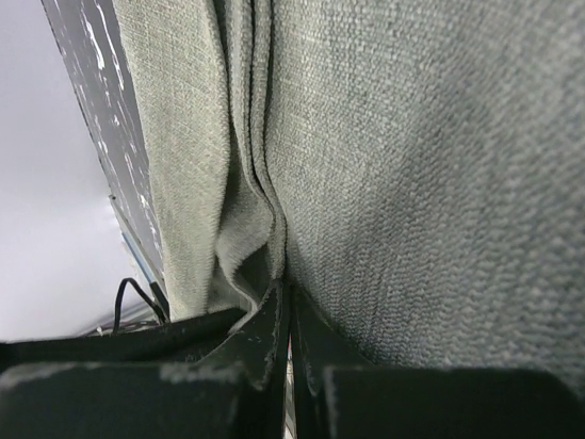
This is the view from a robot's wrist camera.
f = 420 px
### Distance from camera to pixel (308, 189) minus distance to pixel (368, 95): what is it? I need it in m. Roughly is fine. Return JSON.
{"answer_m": 0.03}

